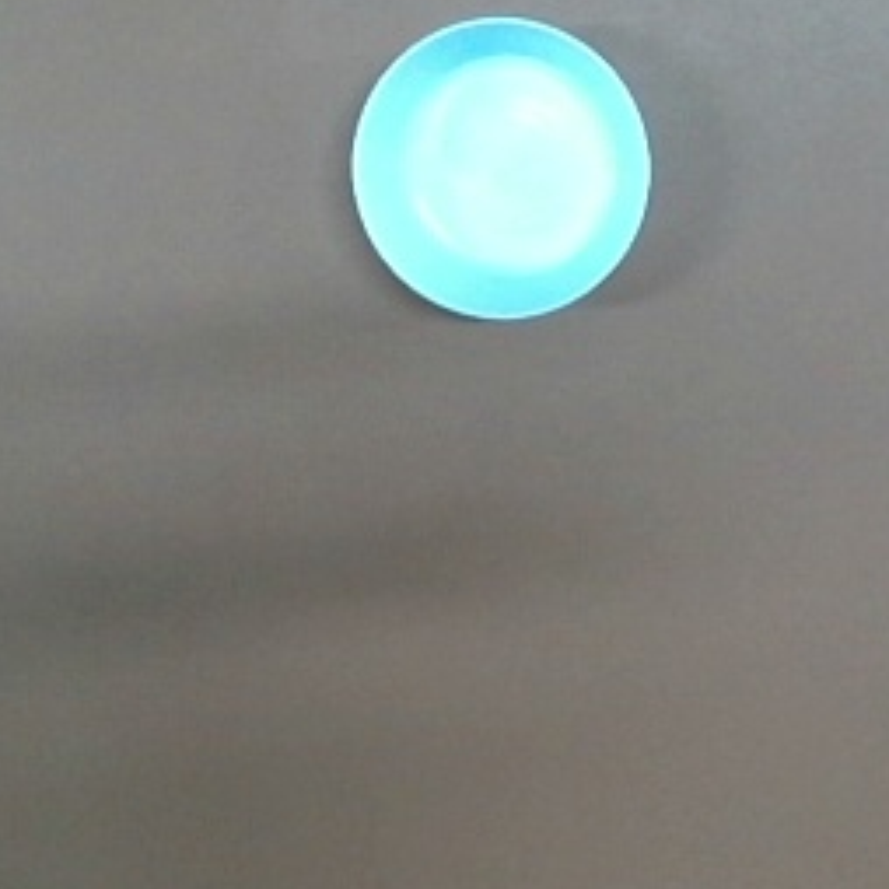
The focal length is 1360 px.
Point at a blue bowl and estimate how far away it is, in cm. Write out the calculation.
Position in the image: (498, 138)
Opposite edges: (502, 19), (502, 316)
Size in the image = 316 − 19 = 297 px
True size ≈ 12.2 cm
Depth = focal length × true size ÷ size in the image = 1360 × 12.2 ÷ 297 = 55.9 cm
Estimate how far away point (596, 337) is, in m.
0.604
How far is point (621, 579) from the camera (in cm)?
62.9
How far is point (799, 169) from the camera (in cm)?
58.4
